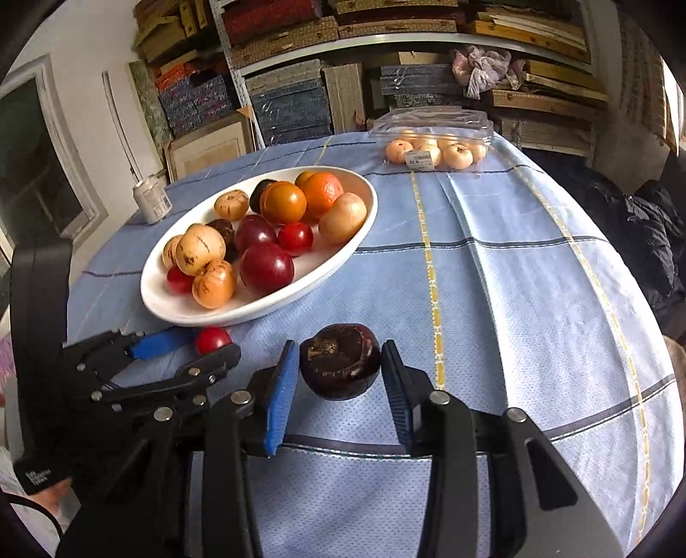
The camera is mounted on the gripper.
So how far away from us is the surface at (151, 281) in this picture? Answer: ~0.221 m
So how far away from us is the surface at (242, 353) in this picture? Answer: ~0.180 m
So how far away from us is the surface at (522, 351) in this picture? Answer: ~0.134 m
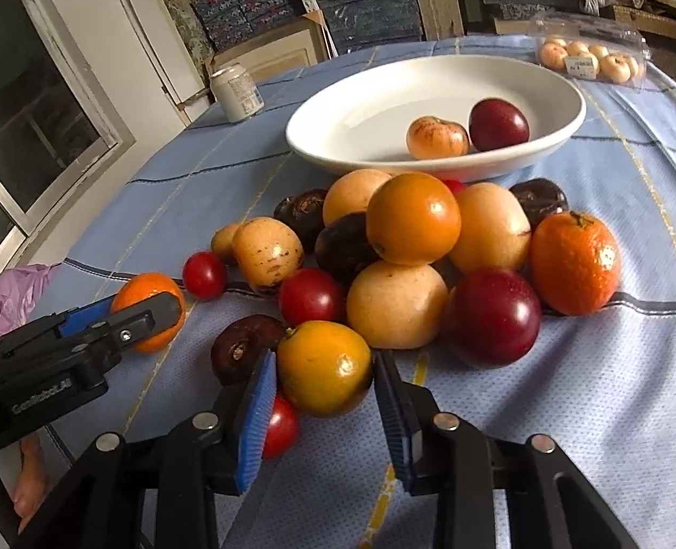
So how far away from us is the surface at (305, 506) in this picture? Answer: ~0.108 m
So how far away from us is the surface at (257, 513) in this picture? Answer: ~0.110 m
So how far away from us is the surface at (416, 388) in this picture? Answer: ~0.093 m
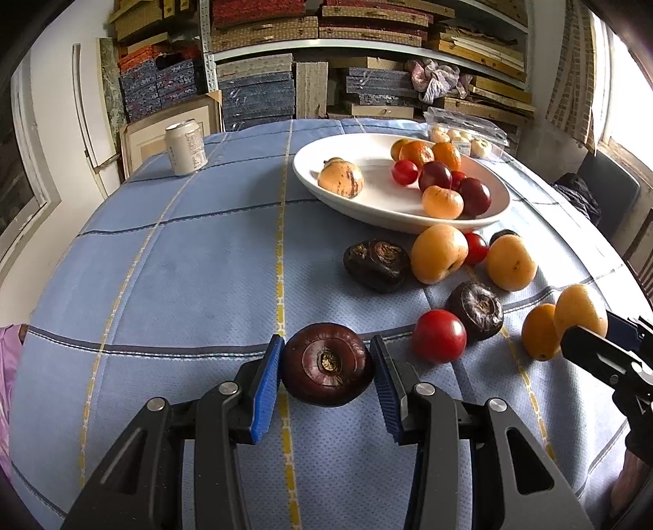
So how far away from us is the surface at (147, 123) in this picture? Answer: ~0.901 m
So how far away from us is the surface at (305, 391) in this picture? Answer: ~0.099 m
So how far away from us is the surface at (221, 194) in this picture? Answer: ~0.284 m
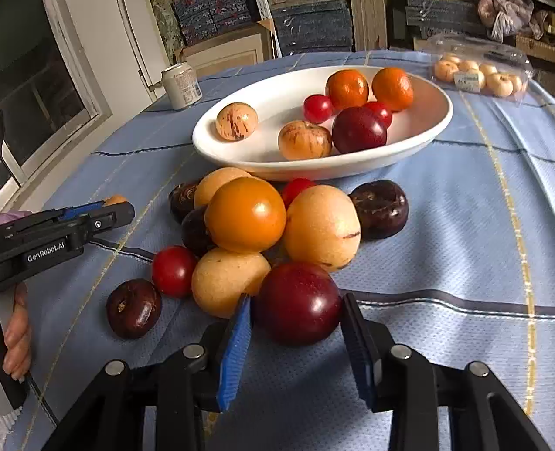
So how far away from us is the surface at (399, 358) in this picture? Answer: ~0.068 m
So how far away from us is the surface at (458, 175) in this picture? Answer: ~0.173 m
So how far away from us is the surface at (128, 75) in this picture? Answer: ~1.169 m
